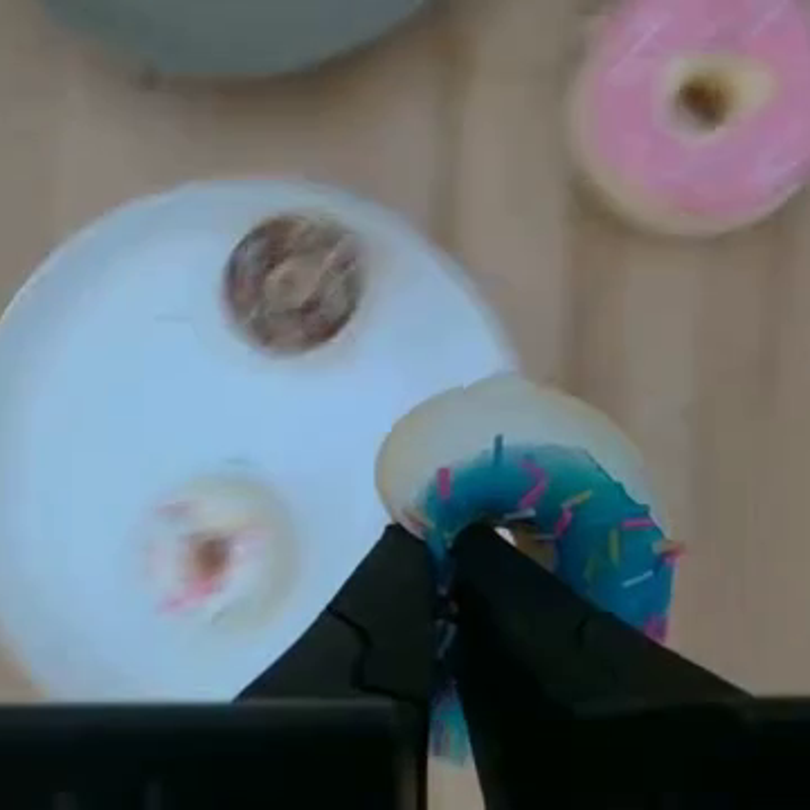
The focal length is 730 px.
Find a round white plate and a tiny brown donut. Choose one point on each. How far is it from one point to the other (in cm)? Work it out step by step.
Round white plate: pixel (88, 383), depth ≈ 26.2 cm
Tiny brown donut: pixel (291, 280), depth ≈ 25.4 cm
Offset in the image plane ≈ 8.2 cm
Depth offset = 26.2 - 25.4 = 0.8 cm
Total distance = √(offset in the image plane² + depth offset²) = √(8.2² + 0.8²) = 8.2 cm
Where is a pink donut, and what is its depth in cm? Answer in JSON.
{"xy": [705, 104], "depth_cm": 24.5}
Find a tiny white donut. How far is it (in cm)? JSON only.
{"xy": [203, 547], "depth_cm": 25.7}
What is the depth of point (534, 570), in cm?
8.7
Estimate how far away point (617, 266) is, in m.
0.266
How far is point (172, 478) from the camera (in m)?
0.265
